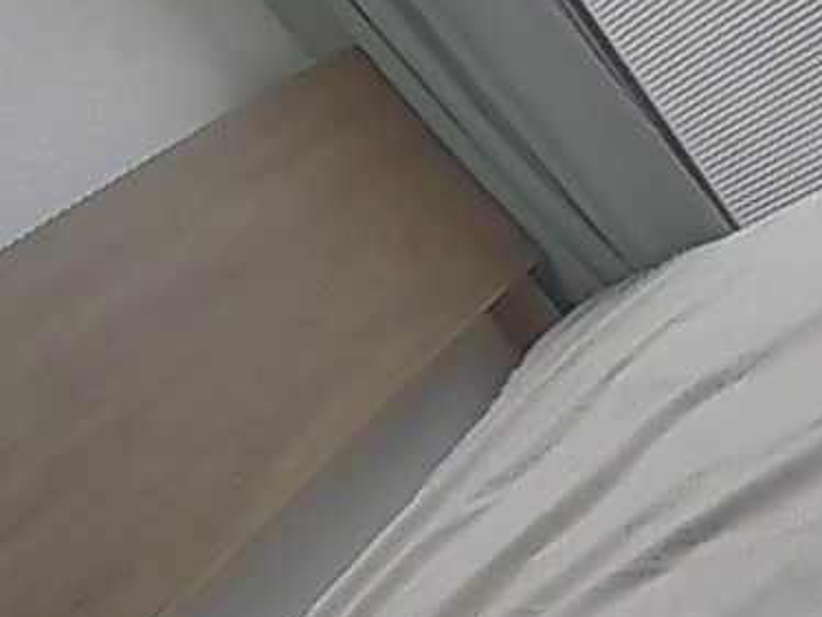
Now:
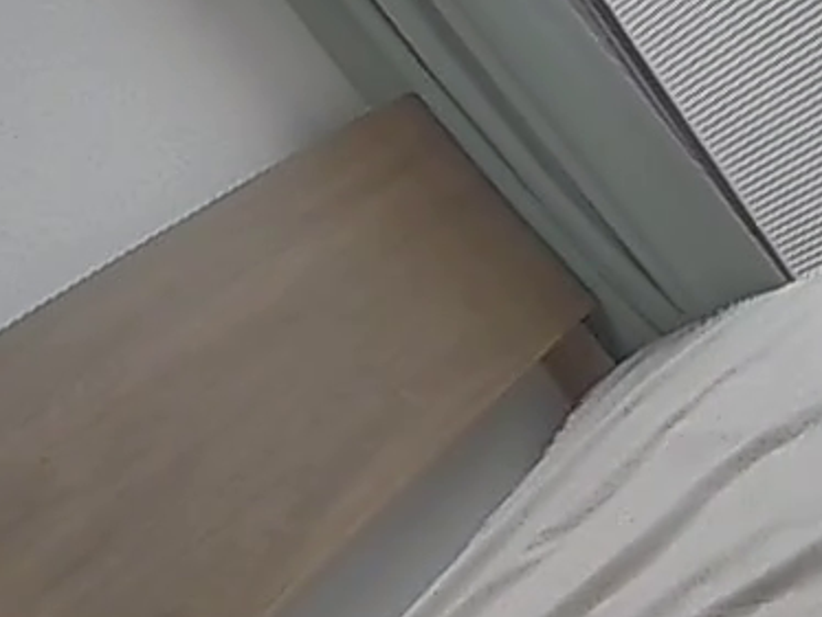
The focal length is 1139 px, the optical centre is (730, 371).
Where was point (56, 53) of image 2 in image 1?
out of view
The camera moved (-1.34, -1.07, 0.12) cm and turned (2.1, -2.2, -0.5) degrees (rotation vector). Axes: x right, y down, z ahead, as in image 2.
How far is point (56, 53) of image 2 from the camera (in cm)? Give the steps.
Match in image 1: out of view, so can't triangulate
Estimated depth ~ 120.9 cm
